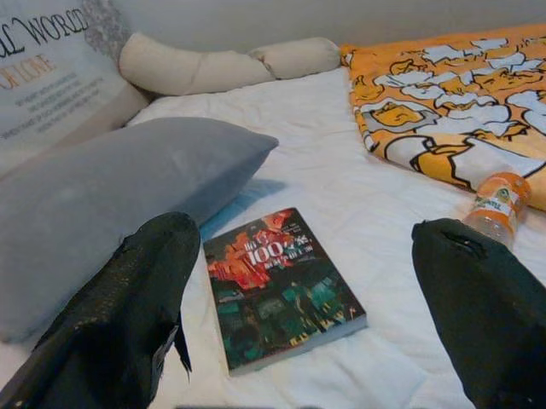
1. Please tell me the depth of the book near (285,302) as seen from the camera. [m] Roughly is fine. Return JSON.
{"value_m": 0.36}
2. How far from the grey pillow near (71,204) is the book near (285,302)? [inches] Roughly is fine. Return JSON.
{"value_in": 10}
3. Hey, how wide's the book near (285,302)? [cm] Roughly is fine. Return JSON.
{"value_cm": 14}
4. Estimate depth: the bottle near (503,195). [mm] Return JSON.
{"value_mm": 392}
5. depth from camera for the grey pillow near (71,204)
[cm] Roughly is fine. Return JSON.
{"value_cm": 37}
